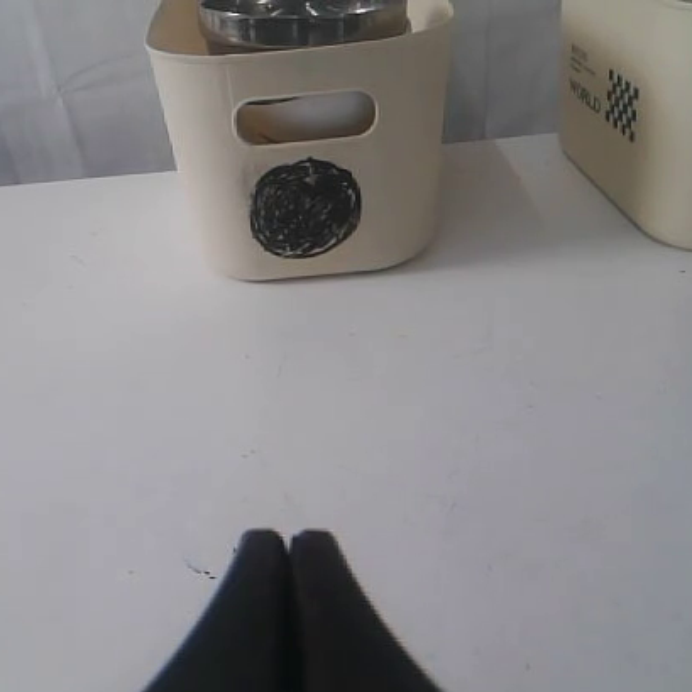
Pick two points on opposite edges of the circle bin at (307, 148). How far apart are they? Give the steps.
Physical size ≈ 15.5 cm
Opposite edges: (171, 140), (440, 140)
Apparent size = 440 − 171 = 269 px
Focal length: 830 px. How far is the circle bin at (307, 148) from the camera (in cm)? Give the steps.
Depth = focal length × physical size / apparent size = 830 × 15.5 / 269 = 47.8 cm
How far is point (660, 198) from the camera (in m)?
0.506
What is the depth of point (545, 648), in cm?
29.1
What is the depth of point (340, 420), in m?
0.407
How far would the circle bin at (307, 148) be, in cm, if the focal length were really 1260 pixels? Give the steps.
Depth = focal length × physical size / apparent size = 1260 × 15.5 / 269 = 72.6 cm
